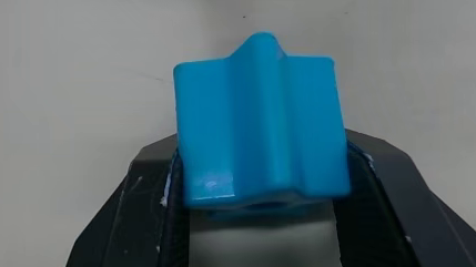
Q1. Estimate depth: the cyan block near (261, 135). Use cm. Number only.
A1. 7

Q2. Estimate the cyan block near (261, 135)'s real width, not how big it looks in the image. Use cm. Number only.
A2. 3

